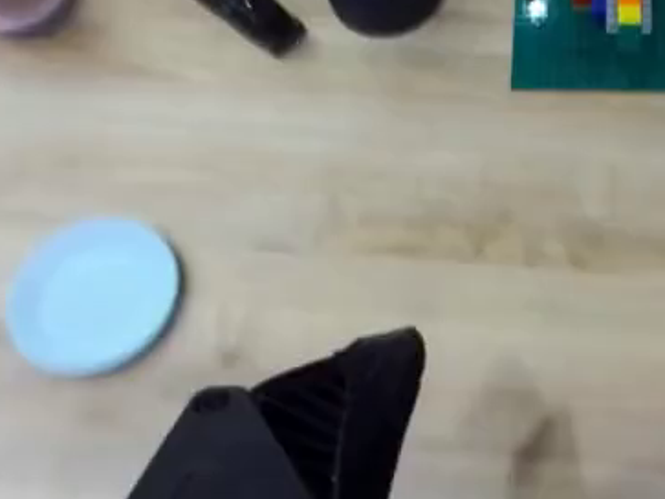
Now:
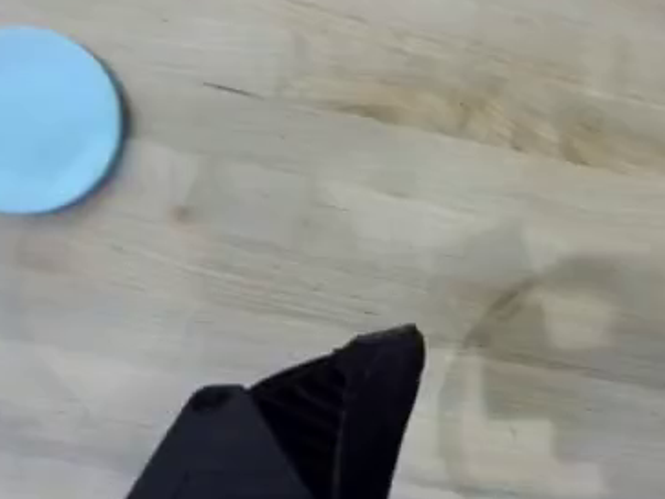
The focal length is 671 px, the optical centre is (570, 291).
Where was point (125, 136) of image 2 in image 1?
[180, 299]
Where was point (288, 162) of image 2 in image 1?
[324, 302]
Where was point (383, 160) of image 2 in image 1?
[409, 290]
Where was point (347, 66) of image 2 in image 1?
[374, 216]
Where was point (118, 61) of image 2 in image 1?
[178, 237]
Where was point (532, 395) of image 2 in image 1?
[568, 498]
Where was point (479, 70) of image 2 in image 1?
[489, 205]
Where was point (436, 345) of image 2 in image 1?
[469, 457]
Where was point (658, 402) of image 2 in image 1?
out of view
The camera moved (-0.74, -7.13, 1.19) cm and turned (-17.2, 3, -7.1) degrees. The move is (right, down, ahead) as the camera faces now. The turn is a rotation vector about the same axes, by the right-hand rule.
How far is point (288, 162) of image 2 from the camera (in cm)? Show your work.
Same point in image 1: (324, 302)
Lens distortion: small
Without the rotation = (324, 302) rotated by (17.2, -3, 7.1) degrees = (283, 58)
Parallax in y = 58 - 162 = -104 px
Pixels from centre = 58 - 291 = -233 px
Depth = (focal length * move down - pixels from centre * move ahead) / parallax = (671 * (-7.13) - (-233) * 1.19) / (-104) = (-4784.23 - (-277.27)) / (-104) = -4506.96 / (-104) = 43.3 cm
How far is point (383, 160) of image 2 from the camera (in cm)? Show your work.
Same point in image 1: (409, 290)
Lens distortion: small
Without the rotation = (409, 290) rotated by (17.2, -3, 7.1) degrees = (376, 57)
Parallax in y = 57 - 160 = -103 px
Pixels from centre = 57 - 291 = -234 px
Depth = (focal length * move down - pixels from centre * move ahead) / parallax = (671 * (-7.13) - (-234) * 1.19) / (-103) = (-4784.23 - (-278.46)) / (-103) = -4505.77 / (-103) = 43.7 cm
